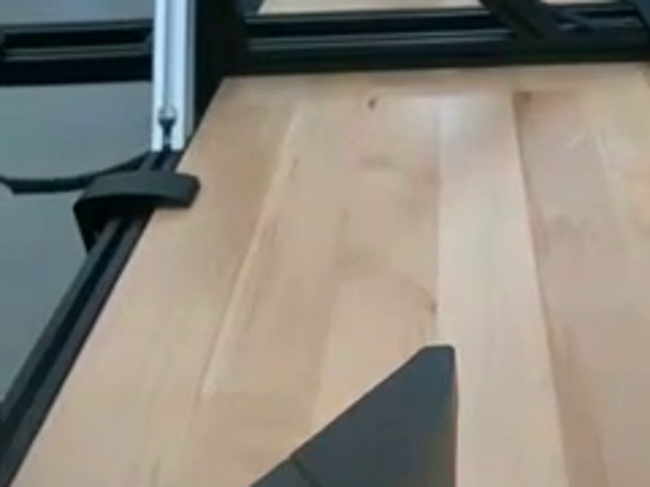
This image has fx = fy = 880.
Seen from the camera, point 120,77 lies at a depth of sixty-four centimetres.
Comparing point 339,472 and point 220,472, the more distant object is point 220,472.
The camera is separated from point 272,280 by forty-two centimetres.
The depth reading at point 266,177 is fifty centimetres.
